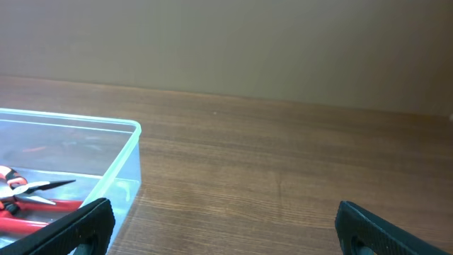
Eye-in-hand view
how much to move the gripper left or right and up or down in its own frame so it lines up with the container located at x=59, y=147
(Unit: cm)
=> left by 23.6cm, down by 9.0cm
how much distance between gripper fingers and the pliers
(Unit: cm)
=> 30.8cm
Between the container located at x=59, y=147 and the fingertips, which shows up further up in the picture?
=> the container located at x=59, y=147
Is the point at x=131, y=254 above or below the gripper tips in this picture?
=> below
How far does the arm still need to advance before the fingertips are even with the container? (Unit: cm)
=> 20.8cm
